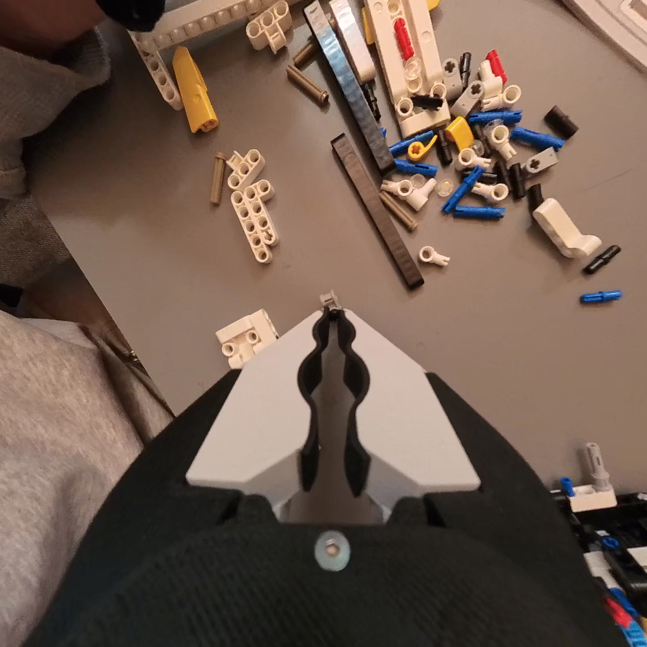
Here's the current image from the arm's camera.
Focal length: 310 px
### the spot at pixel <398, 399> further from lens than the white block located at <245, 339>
No.

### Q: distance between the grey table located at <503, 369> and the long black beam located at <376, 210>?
About 108 millimetres apart.

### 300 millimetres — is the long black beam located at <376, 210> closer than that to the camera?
Yes.

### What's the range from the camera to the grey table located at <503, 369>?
Around 162 millimetres.

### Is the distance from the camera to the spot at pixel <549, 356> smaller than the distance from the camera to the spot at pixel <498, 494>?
No.

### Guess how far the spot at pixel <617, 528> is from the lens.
Close to 143 millimetres.

